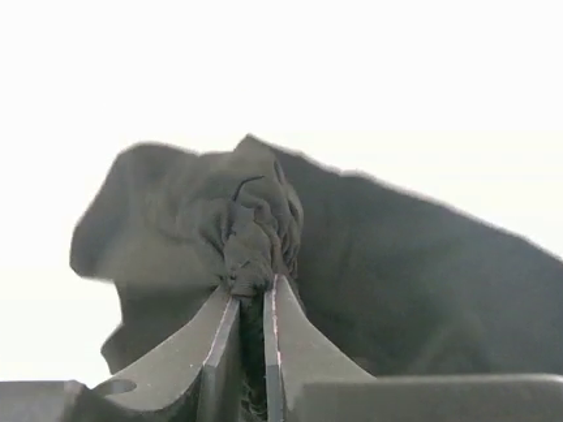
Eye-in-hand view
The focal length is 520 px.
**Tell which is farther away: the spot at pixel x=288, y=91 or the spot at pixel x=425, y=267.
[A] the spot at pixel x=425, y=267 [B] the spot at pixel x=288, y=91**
[B] the spot at pixel x=288, y=91

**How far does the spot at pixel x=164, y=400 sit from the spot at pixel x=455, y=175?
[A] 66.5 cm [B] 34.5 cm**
[B] 34.5 cm

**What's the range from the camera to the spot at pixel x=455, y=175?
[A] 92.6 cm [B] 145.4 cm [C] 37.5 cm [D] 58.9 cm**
[C] 37.5 cm

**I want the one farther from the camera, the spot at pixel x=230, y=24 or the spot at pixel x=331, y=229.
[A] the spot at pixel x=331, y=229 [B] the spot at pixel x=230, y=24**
[B] the spot at pixel x=230, y=24

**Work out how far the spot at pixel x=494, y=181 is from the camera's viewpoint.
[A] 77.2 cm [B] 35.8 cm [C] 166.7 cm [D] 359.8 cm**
[B] 35.8 cm

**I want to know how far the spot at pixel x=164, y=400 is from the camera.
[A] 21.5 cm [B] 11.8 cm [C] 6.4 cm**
[C] 6.4 cm

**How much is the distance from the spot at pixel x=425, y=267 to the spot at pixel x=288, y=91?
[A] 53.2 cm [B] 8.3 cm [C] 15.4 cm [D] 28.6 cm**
[D] 28.6 cm

